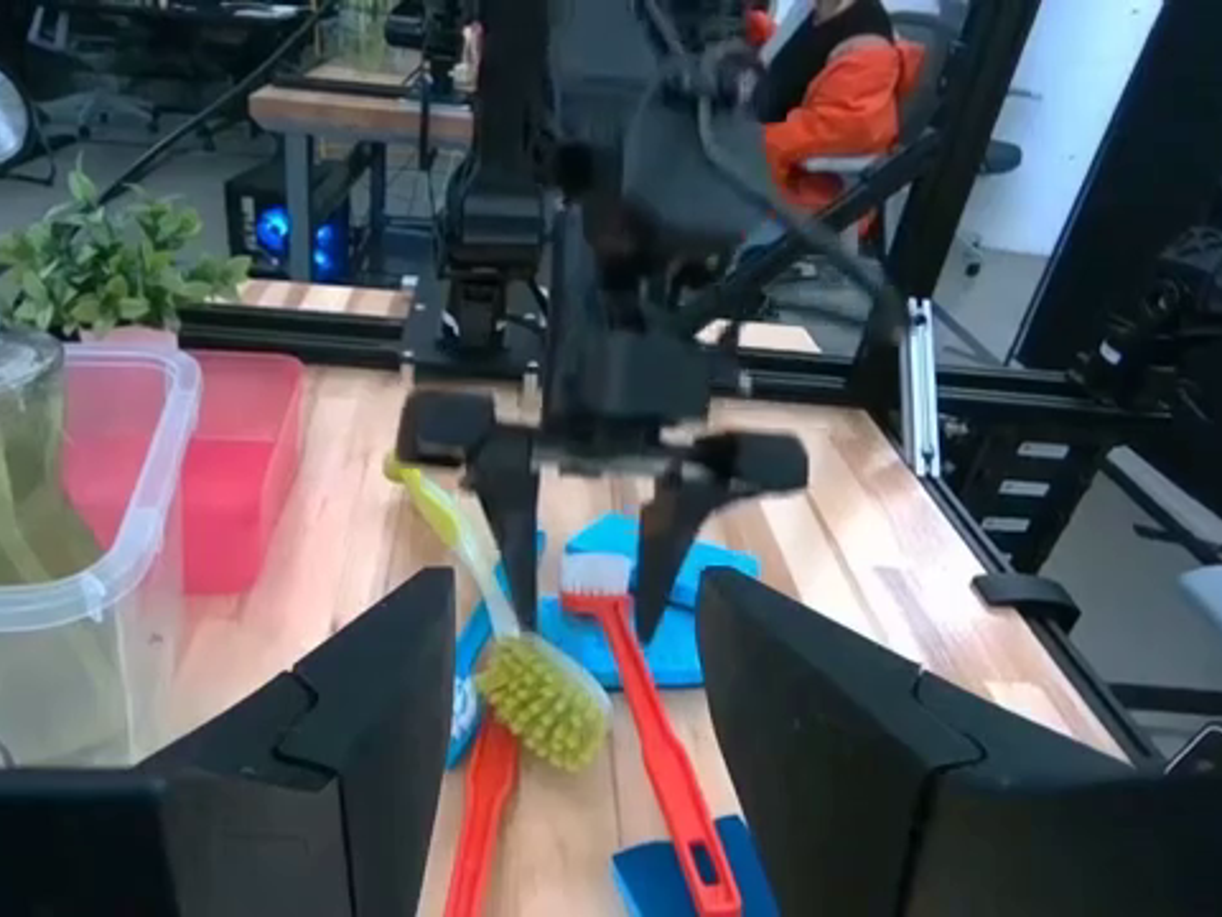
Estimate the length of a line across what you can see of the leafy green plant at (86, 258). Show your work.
Real size ≈ 12.5 cm
Endpoints: (17, 232), (203, 302)
Size in pixels = √((203 - 17)² + (302 - 232)²) = 199 px
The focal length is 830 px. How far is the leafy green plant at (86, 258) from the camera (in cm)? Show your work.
Depth = focal length · real size / size in pixels = 830 · 12.5 / 199 = 52.1 cm
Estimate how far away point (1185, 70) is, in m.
2.09
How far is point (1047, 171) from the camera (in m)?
3.14
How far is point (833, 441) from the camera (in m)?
0.65
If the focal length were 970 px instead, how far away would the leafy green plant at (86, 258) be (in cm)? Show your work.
Depth = focal length · real size / size in pixels = 970 · 12.5 / 199 = 60.9 cm
